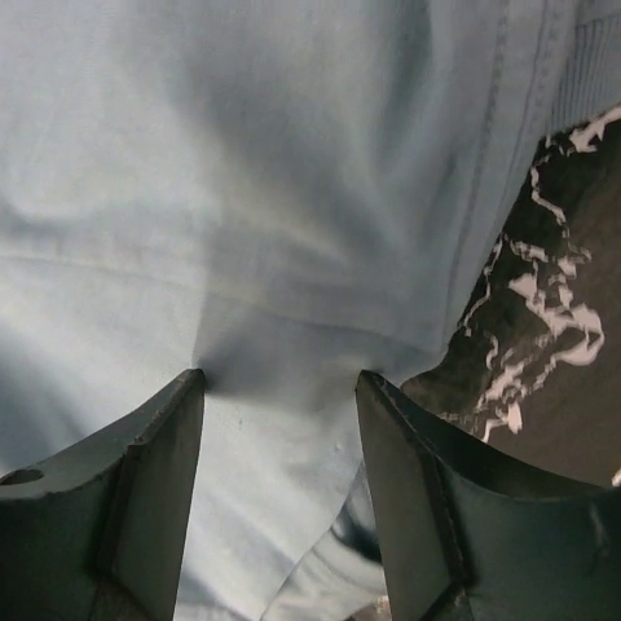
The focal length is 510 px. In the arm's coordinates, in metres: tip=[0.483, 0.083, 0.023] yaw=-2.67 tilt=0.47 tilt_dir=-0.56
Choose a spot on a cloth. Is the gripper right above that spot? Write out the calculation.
Cloth: pixel (126, 193)
Going straight down, the gripper lands at: (278, 382)
Gap right in the picture ≈ -0.044 m
Gap up in the picture ≈ 0.052 m
Picture right, in the arm's axes = (cos(yaw), sin(yaw)) = (cos(-2.67), sin(-2.67)) = (-0.891, -0.454)
Picture up, in the arm's axes = (-sin(yaw), cos(yaw)) = (0.454, -0.891)
Move = gap right × picture right + gap up × picture up = -0.044 × (-0.891, -0.454) + 0.052 × (0.454, -0.891) = (0.063, -0.026) m
Target = tip + move = (0.483, 0.083) + (0.063, -0.026) = (0.546, 0.057) m
Length of the move = √(0.063² + (-0.026)²) = 0.068 m
Lined up (within 0.02 m)? 0.068 ≥ 0.02, so no
